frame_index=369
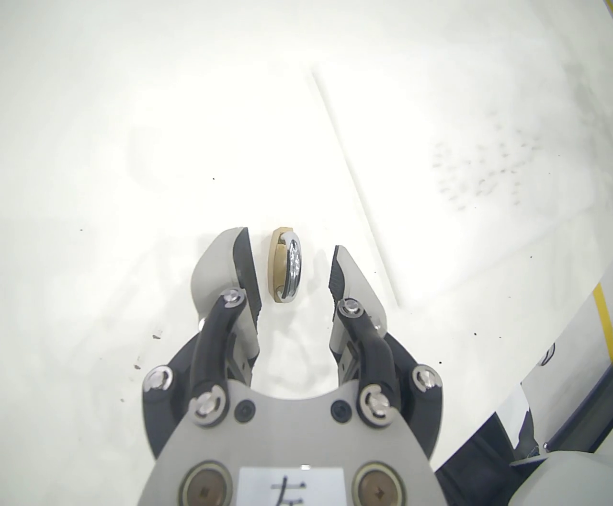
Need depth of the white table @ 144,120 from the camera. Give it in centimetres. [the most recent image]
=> 15 centimeters
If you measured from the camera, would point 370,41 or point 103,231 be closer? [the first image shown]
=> point 103,231
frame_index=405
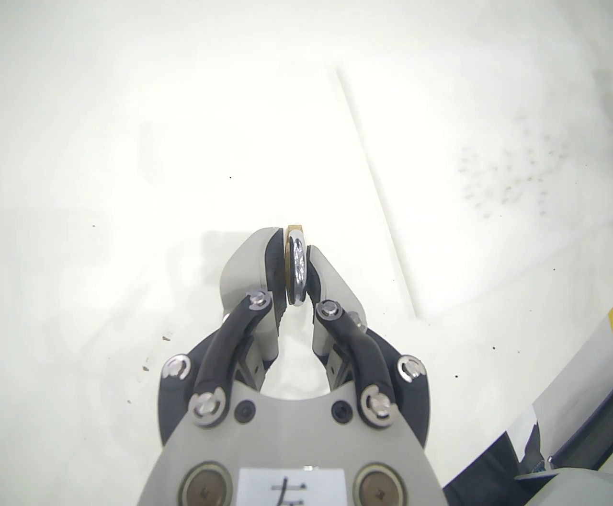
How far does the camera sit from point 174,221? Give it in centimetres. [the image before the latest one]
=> 15 centimeters
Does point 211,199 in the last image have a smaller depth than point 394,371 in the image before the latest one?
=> no
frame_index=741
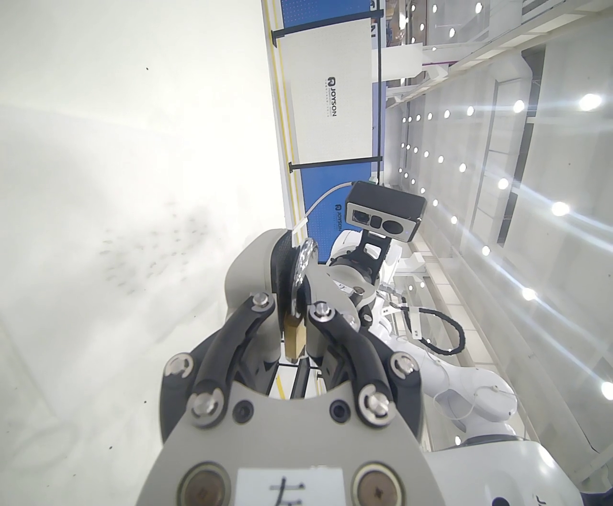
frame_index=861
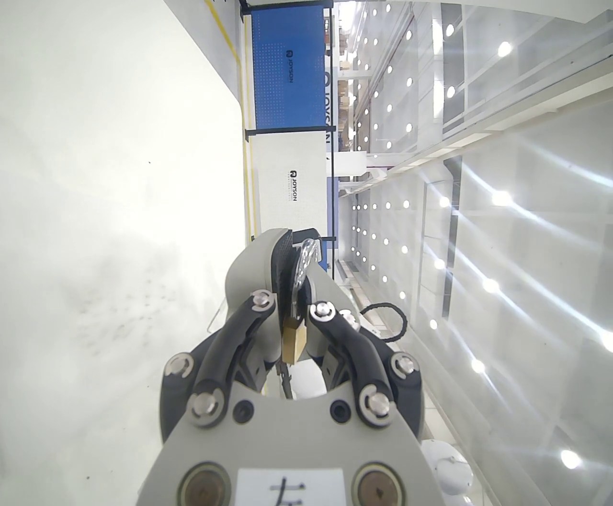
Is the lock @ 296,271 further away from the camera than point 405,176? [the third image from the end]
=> no
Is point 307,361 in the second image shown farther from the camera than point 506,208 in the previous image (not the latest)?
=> no
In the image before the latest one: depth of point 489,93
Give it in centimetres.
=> 395 centimeters
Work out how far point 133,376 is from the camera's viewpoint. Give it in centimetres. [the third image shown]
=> 21 centimeters
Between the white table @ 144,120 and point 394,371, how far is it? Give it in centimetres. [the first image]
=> 20 centimeters
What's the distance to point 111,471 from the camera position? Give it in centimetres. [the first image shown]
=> 15 centimeters
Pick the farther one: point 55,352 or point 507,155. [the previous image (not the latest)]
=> point 507,155
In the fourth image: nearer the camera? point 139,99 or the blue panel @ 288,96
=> point 139,99
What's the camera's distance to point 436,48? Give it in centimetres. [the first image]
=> 19 centimeters
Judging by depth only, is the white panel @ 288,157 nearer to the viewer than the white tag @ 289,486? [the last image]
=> no
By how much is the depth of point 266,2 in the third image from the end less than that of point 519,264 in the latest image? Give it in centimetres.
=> 306 centimeters
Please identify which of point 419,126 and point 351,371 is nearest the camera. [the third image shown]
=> point 351,371
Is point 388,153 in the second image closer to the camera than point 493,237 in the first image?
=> yes
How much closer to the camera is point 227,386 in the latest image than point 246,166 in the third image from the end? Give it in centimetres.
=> 9 centimeters
